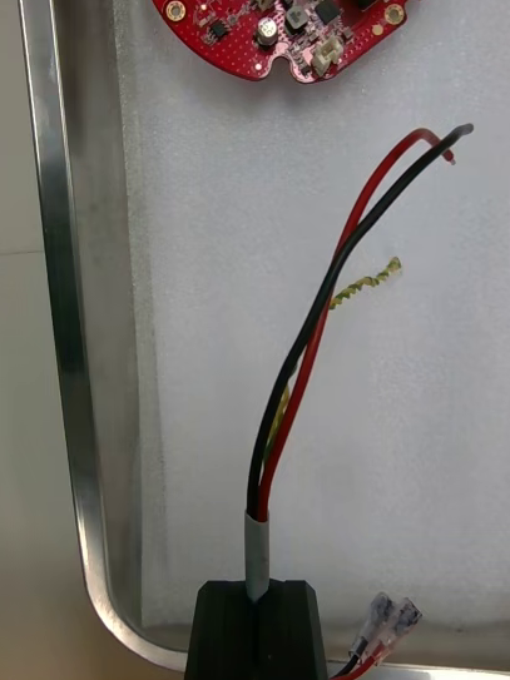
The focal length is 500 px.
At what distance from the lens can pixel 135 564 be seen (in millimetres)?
193

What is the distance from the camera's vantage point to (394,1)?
0.513 feet

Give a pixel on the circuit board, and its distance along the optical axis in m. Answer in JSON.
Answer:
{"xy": [286, 6], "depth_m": 0.156}

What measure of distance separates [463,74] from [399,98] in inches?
0.84

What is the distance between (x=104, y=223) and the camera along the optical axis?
17.4cm

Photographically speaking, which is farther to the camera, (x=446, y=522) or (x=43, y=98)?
(x=446, y=522)

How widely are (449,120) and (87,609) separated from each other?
25.3 centimetres

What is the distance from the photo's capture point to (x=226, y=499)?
0.642ft

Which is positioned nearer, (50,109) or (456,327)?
(50,109)

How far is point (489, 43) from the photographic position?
16.1 centimetres

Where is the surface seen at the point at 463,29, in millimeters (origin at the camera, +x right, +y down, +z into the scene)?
(67, -100, 161)

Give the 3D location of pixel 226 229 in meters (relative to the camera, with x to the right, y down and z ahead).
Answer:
(-0.010, -0.040, 0.181)

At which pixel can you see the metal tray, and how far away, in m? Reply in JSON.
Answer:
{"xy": [62, 331], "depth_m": 0.167}

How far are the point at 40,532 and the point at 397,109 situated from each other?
0.227 meters

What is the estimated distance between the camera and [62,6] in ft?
0.505

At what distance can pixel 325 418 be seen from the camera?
186mm

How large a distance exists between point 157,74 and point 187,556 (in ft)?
0.603

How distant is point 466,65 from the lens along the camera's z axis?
0.533 ft

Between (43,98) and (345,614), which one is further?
(345,614)
